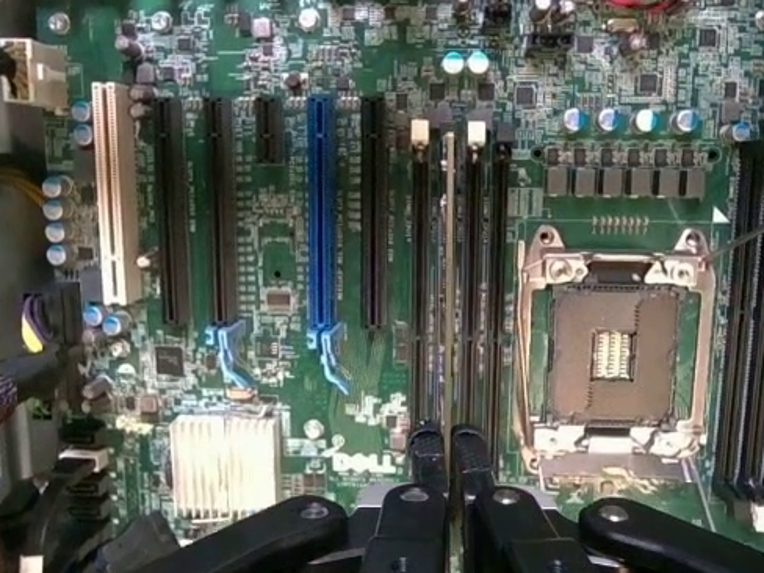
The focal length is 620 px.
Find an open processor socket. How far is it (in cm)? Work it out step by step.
Location: (616, 353)
Edges: (611, 457), (616, 252)
Span in pixels = √((616 − 611)² + (457 − 252)²) = 205 px
True span ≈ 8.2 cm
Distance = focal length × true span / span in pixels = 620 × 8.2 / 205 = 24.8 cm
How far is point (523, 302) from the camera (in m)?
0.244
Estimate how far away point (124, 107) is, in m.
0.235
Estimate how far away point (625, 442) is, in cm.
24.6
